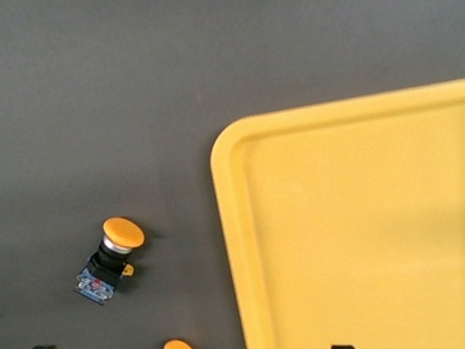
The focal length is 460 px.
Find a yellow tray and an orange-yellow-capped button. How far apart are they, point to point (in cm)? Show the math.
Yellow tray: pixel (384, 215), depth ~ 41.6 cm
Orange-yellow-capped button: pixel (121, 232), depth ~ 41.6 cm
Gap across the image ~ 23.7 cm
Depth gap = 41.6 - 41.6 = 0.0 cm
Total distance = sqrt(gap across the image**2 + depth gap**2) = sqrt(23.7**2 + 0.0**2) = 23.7 cm
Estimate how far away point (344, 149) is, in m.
0.40
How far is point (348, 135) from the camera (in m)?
0.40
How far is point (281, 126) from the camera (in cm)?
37.2
